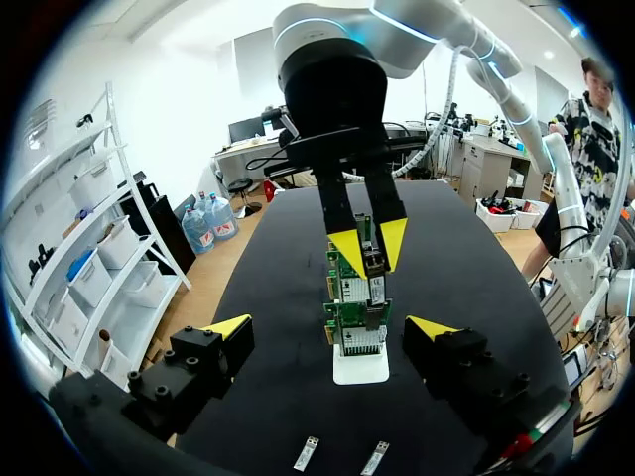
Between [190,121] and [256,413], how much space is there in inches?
111.44

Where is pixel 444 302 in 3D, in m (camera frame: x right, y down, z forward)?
(0.215, 0.110, 0.327)

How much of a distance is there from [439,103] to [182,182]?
349.3 centimetres

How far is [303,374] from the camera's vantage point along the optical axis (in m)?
0.265

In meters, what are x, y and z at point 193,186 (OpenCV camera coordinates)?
(-1.581, -0.662, 2.051)

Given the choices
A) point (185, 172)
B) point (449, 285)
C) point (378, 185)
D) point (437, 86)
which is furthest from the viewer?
point (437, 86)

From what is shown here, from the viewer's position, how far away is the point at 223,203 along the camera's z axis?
181.4cm

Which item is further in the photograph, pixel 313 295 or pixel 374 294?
pixel 313 295

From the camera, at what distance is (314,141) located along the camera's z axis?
0.465 ft

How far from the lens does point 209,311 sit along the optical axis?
4.137ft

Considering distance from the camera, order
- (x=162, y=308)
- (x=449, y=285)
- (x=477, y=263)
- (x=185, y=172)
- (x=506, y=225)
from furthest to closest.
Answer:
(x=185, y=172), (x=506, y=225), (x=162, y=308), (x=477, y=263), (x=449, y=285)

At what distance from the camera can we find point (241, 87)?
2.308 m

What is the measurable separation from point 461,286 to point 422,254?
12.0 centimetres

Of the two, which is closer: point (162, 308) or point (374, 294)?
point (374, 294)

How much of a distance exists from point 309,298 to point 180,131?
8.262ft

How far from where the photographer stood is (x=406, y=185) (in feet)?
2.371

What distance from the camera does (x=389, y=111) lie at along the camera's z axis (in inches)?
94.98

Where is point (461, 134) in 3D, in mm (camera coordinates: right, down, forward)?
(1350, -1089, 1567)

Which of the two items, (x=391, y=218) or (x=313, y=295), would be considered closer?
(x=391, y=218)

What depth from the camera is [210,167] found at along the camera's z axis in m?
2.346

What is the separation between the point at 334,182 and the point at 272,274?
0.331m

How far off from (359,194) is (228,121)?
10.004ft

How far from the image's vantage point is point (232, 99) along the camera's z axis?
2.409 metres
